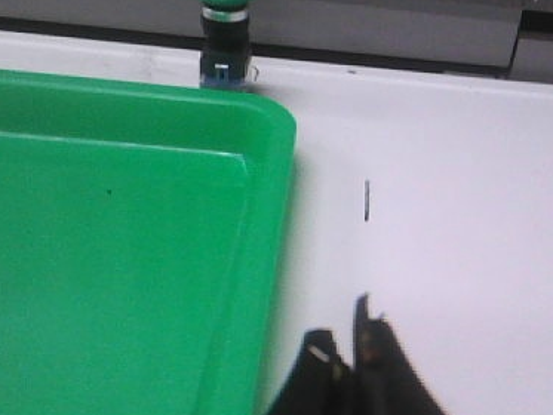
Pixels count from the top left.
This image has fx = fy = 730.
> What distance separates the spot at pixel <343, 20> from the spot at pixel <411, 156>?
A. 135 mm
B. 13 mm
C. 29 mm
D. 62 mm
A
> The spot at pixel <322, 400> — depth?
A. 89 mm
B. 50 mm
A
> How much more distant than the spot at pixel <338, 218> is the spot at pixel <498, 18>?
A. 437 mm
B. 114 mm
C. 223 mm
B
